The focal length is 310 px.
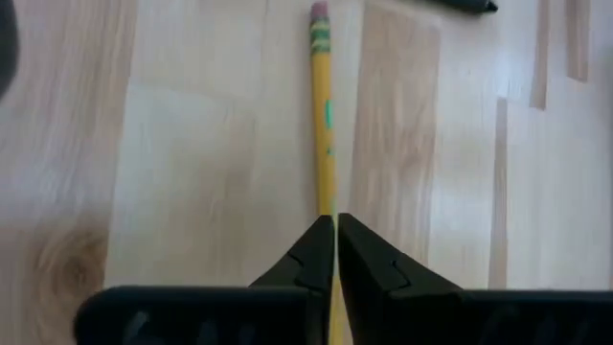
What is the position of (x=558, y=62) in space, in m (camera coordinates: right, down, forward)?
(0.159, -0.072, 0.194)

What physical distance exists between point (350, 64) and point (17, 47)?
4.41 inches

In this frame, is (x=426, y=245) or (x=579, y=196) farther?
(x=579, y=196)

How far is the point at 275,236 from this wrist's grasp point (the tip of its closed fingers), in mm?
25

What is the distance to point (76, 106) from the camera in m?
0.095

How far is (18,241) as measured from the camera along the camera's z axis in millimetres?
89

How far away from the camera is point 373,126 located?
137 millimetres

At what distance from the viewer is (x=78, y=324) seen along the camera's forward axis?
1.38 inches

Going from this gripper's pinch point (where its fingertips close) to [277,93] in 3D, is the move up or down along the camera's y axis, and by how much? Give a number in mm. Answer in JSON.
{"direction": "up", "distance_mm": 51}

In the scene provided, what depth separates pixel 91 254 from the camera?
0.313ft

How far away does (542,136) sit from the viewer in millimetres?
186

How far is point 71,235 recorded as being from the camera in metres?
0.094

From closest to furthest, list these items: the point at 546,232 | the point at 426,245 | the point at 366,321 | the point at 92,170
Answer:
1. the point at 366,321
2. the point at 92,170
3. the point at 426,245
4. the point at 546,232

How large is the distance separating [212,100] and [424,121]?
3.87 inches

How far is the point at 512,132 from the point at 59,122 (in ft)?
0.684

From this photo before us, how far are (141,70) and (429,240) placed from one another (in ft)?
0.458

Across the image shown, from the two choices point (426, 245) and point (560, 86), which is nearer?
point (426, 245)

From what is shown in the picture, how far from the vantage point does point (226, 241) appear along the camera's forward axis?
11.2cm

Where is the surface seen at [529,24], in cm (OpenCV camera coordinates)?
(13.2, -9.0, 18.3)

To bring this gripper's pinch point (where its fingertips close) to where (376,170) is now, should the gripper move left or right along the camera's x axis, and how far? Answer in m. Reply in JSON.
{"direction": "right", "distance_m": 0.020}

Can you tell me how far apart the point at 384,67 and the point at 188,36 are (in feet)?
0.273

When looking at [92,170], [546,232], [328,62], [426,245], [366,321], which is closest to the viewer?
[366,321]

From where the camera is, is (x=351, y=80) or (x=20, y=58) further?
(x=351, y=80)

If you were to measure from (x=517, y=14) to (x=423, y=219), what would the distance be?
13.7cm

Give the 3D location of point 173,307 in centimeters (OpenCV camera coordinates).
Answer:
(-1.5, 1.5, 3.4)

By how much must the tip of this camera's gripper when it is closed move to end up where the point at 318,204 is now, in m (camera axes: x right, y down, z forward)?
(-0.006, -0.008, 0.015)

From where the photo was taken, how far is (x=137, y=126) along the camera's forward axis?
101mm
